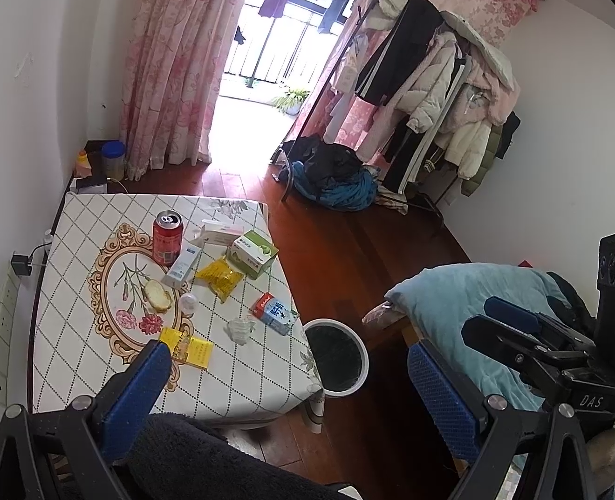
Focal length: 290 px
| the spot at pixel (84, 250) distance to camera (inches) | 17.7 |
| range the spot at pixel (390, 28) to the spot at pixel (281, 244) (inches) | 52.3 |
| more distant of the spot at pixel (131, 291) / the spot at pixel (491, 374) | spot at pixel (491, 374) |
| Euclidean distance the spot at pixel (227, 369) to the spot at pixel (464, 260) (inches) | 85.8 |
